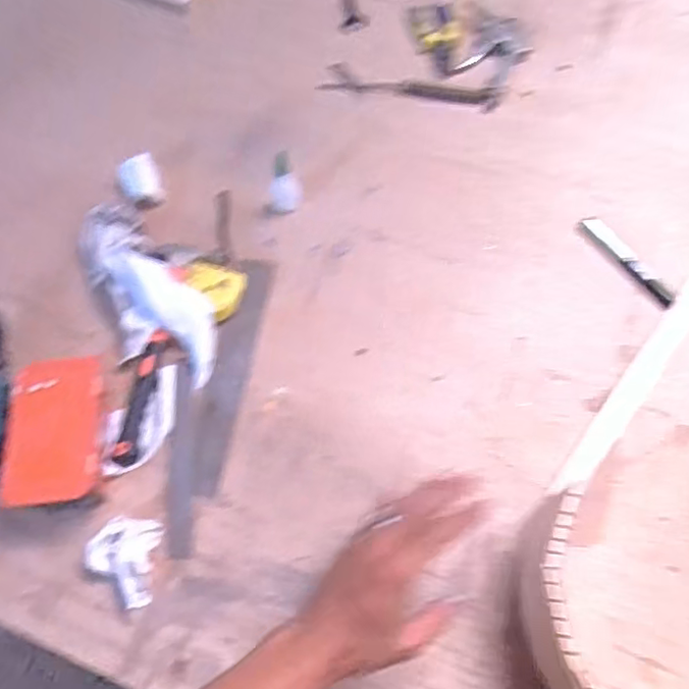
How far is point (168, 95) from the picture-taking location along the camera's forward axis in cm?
83.0

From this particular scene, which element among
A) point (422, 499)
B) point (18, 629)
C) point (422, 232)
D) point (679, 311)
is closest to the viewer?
point (422, 499)

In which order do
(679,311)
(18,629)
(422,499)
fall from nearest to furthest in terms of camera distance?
(422,499)
(18,629)
(679,311)

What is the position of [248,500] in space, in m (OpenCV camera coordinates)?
(-0.098, 0.159, 0.637)

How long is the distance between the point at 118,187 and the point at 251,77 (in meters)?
0.239

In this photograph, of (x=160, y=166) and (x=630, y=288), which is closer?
(x=630, y=288)

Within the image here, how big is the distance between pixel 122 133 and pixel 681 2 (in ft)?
2.654

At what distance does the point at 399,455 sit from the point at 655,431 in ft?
0.884

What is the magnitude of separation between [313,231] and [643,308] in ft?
1.299

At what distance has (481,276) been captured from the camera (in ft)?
2.491

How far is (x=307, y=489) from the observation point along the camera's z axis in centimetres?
63.3

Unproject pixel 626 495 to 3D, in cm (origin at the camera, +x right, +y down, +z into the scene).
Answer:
(27.8, 14.9, 61.5)

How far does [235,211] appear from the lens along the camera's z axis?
0.786m

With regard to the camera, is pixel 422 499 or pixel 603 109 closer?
pixel 422 499

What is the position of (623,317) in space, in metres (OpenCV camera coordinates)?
(0.316, -0.031, 0.709)

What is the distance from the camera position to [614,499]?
0.615m

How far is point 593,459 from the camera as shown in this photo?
0.628m

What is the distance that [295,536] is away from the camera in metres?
0.618

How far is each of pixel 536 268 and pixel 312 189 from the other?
0.299m

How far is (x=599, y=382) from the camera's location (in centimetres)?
67.4

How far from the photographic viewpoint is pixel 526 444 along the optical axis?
25.40 inches

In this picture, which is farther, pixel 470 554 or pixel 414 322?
pixel 414 322

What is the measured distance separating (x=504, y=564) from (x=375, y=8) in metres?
0.786
